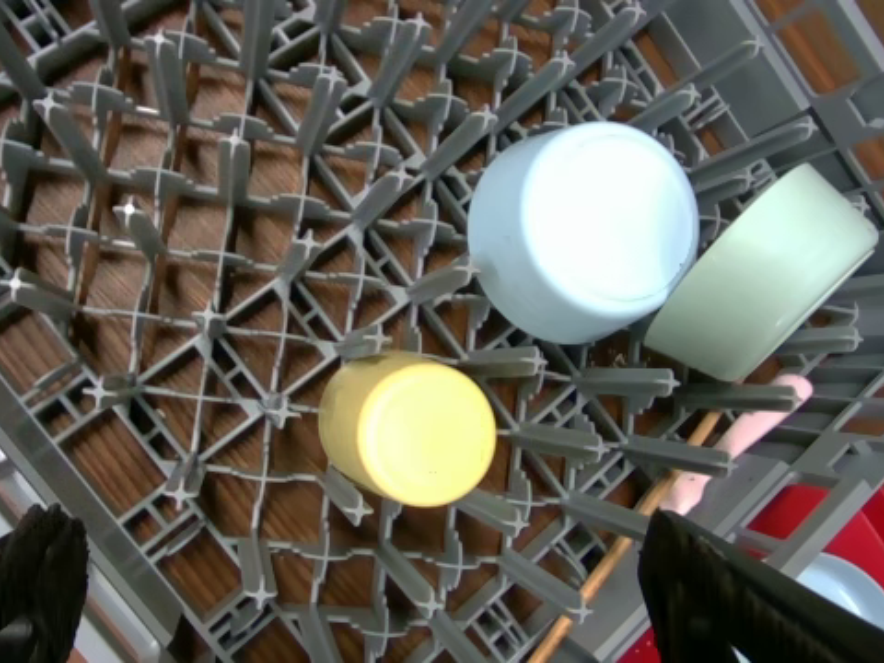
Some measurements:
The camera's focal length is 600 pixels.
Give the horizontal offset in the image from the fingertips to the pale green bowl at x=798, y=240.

Close to 0.190 metres to the right.

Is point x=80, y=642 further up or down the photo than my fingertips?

In the photo, point x=80, y=642 appears further down.

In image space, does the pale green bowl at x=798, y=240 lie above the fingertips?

Yes.

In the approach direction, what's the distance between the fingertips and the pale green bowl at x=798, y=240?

The pale green bowl at x=798, y=240: 0.179 metres.

